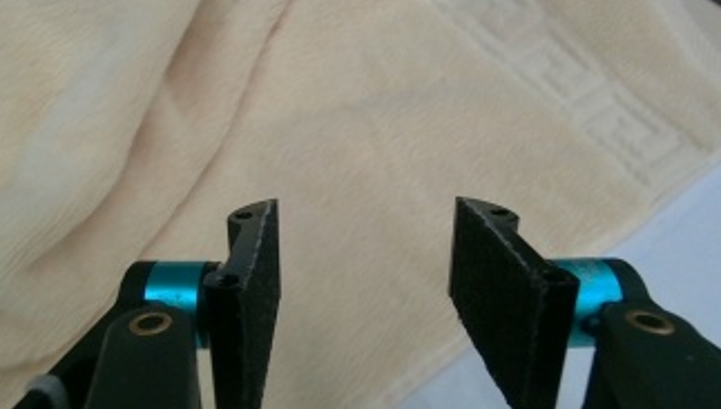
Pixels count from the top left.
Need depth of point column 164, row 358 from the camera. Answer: 5.9 cm
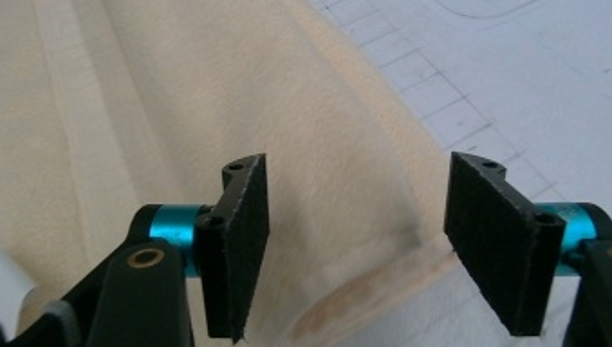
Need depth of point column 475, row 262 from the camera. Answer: 9.0 cm
